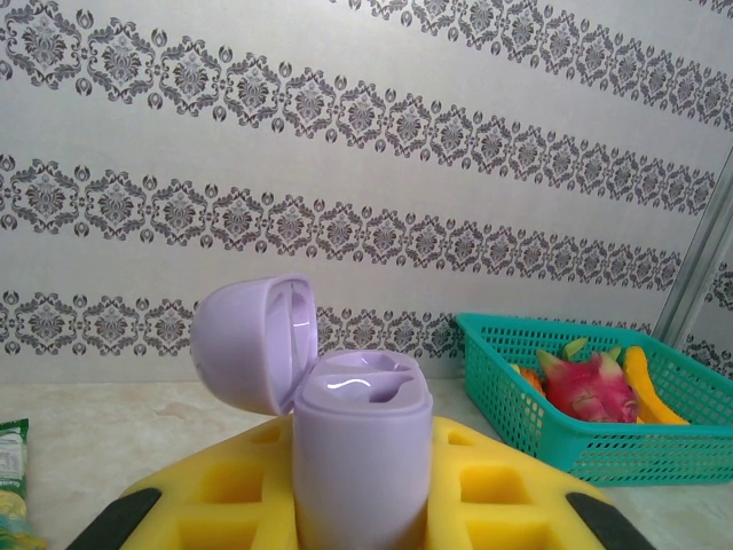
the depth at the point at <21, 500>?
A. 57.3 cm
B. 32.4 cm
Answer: B.
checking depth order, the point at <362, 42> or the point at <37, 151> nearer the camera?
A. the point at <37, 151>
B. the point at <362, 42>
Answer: A.
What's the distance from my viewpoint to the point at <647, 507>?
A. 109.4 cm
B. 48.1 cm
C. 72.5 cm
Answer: B.
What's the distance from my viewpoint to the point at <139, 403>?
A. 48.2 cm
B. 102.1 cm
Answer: A.
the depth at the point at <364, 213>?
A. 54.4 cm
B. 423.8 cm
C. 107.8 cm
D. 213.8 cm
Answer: A.
